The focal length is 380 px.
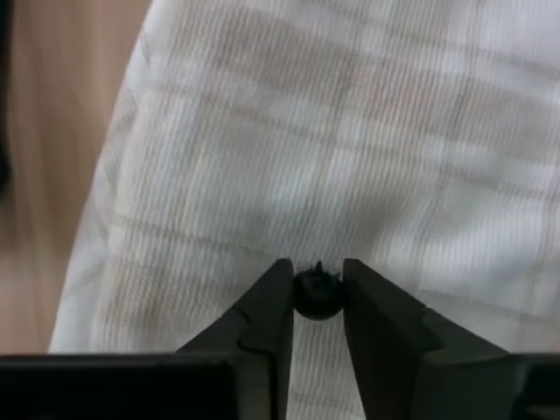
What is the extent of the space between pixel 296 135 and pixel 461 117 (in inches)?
2.02

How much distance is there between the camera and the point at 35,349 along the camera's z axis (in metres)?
0.146

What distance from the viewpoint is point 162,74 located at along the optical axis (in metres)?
0.104

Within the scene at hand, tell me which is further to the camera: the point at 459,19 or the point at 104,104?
the point at 104,104

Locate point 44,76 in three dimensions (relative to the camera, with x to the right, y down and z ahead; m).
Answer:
(-0.090, -0.051, 0.147)

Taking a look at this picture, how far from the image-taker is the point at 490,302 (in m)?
0.108

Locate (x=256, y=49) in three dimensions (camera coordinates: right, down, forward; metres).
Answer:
(-0.007, -0.044, 0.105)

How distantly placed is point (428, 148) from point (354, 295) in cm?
5.3

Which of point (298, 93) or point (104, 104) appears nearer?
point (298, 93)

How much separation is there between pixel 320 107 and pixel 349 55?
18 mm

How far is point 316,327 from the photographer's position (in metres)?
0.106

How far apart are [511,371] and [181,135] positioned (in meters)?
0.090

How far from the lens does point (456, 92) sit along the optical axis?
0.373ft

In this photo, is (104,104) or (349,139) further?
(104,104)

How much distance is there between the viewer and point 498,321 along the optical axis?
0.107 meters

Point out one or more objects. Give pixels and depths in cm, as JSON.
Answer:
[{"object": "small dark berry", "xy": [319, 295], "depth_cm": 9.7}]

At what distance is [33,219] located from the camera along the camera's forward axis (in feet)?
0.482

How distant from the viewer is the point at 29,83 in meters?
0.148
